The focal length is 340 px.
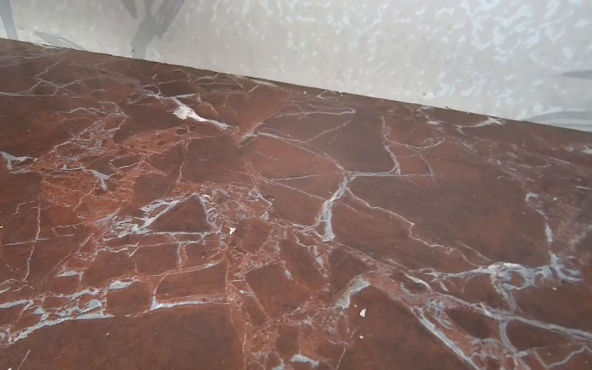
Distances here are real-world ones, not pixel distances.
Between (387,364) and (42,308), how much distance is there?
203mm

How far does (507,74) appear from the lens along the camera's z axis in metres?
0.422

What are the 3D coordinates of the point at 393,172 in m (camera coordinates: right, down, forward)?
(0.084, -0.009, 0.323)

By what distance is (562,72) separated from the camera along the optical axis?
41.6cm

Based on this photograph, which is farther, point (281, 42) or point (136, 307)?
point (281, 42)

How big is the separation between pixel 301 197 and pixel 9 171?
0.810ft

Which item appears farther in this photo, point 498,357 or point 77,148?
point 77,148

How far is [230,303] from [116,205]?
12.1 centimetres

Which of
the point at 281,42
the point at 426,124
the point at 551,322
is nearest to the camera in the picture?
the point at 551,322

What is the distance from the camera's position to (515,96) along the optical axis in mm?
432

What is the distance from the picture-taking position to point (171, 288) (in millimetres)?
200

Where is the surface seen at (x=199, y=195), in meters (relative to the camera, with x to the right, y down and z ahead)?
(-0.080, 0.008, 0.264)

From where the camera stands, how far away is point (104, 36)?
0.445 metres

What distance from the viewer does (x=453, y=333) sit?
21.3cm

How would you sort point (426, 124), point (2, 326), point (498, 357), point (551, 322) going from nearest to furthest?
point (2, 326) < point (498, 357) < point (551, 322) < point (426, 124)

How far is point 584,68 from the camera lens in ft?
1.350

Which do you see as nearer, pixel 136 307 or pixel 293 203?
pixel 136 307

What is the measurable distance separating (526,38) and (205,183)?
0.359 metres

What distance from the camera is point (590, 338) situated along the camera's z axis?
8.94 inches

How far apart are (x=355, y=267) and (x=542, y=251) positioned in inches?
5.68

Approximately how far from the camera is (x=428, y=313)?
220mm

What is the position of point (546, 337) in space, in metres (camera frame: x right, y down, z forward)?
(0.147, 0.086, 0.222)

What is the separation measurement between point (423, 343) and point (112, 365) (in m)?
0.176
